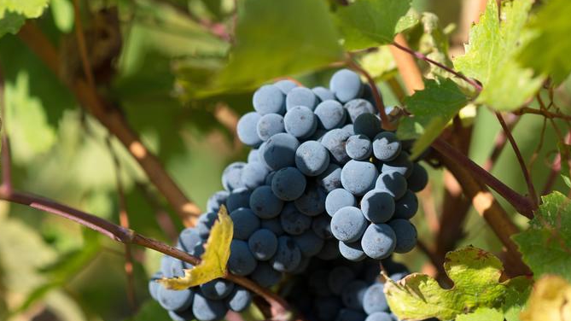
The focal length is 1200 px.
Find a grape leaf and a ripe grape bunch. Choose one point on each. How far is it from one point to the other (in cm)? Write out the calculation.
Grape leaf: pixel (455, 299), depth: about 48.7 cm
Ripe grape bunch: pixel (301, 195), depth: about 49.6 cm
Gap across the image: about 7.6 cm
Depth gap = 49.6 - 48.7 = 0.9 cm
Straight-line distance = sqrt(gap across the image^2 + depth gap^2) = sqrt(7.6^2 + 0.9^2) = 7.7 cm
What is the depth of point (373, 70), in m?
0.566
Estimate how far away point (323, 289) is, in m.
0.545
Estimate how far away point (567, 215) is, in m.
0.462
